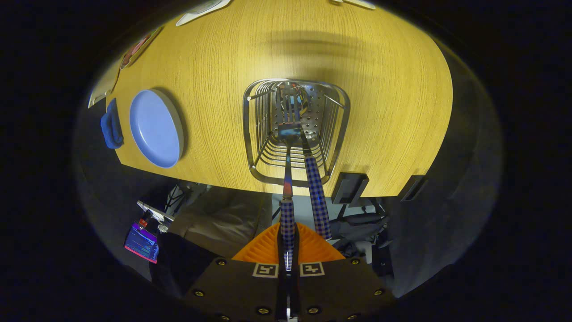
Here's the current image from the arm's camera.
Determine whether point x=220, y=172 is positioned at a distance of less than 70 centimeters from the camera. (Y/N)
Y

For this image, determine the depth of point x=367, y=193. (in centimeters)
28.7 centimeters or so.

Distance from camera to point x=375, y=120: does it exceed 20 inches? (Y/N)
N

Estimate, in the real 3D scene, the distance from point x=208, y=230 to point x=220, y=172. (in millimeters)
Straight line: 221 millimeters.

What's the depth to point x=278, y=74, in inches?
Approximately 6.2 inches.

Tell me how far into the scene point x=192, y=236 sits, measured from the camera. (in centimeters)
It's roughly 29.7 centimeters from the lens.

